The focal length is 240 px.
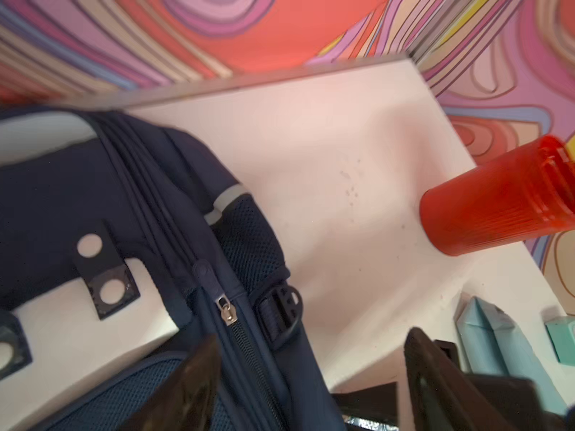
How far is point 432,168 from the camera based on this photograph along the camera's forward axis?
0.403m

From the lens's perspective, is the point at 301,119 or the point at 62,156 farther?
the point at 301,119

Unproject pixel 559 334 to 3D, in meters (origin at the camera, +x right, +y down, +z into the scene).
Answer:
(0.444, 0.182, 0.364)

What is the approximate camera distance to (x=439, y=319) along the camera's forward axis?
31.5cm

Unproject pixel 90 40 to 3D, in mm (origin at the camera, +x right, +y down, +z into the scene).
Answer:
(-183, -153, 237)

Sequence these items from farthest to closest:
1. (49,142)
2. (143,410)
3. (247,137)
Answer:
(247,137), (49,142), (143,410)

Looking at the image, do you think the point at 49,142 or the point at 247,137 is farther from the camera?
the point at 247,137

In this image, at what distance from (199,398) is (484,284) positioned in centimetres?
44.5

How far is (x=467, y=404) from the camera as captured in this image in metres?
0.059

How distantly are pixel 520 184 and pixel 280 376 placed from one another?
0.294m

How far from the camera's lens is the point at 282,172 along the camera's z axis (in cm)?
30.6

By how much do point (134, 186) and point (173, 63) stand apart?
0.180 metres

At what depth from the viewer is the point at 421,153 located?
1.334ft

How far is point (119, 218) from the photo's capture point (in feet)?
0.589

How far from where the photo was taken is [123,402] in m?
0.140

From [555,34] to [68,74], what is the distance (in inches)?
25.95

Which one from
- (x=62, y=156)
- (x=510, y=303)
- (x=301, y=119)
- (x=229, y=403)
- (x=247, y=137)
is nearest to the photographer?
(x=229, y=403)

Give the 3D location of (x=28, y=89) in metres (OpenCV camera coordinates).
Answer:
(-0.248, -0.113, 0.249)

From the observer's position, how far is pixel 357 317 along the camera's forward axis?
280 millimetres

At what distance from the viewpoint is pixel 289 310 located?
0.170 m

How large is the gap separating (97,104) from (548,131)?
0.671 m

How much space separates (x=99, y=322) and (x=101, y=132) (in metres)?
0.134

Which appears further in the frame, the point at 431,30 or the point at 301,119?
the point at 431,30
